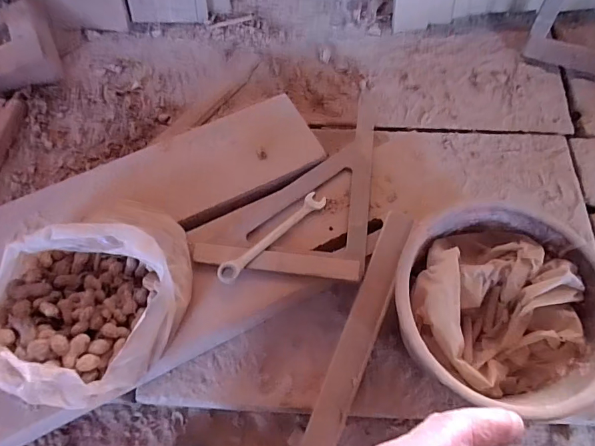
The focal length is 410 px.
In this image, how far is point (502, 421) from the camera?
207 millimetres

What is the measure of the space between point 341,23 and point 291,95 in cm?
21.2

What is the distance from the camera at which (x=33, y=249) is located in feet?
1.552

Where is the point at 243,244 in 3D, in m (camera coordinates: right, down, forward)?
(-0.074, 0.029, 0.564)

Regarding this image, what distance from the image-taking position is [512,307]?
0.475m

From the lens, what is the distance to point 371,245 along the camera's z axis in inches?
22.31

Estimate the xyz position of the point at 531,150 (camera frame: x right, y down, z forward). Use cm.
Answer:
(41.6, -12.9, 71.5)

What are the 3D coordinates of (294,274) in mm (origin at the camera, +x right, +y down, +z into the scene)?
(-4, 69, 549)

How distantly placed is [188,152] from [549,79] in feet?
2.257

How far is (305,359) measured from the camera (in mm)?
585

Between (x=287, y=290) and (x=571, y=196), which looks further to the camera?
(x=571, y=196)

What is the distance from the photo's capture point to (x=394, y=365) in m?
0.570

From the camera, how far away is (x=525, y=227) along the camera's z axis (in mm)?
487

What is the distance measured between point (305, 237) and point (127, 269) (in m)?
0.241

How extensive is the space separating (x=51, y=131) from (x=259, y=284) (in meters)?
0.534

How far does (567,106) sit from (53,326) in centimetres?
91.1

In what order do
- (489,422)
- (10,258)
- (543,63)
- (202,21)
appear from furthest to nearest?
1. (202,21)
2. (543,63)
3. (10,258)
4. (489,422)

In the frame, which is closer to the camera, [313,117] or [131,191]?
[131,191]

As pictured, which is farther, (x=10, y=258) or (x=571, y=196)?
(x=571, y=196)

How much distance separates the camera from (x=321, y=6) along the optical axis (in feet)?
2.853

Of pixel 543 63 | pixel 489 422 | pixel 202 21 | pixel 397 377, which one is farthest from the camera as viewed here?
pixel 202 21

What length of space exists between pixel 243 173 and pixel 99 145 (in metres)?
0.320

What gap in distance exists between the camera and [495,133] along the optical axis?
74.4 cm
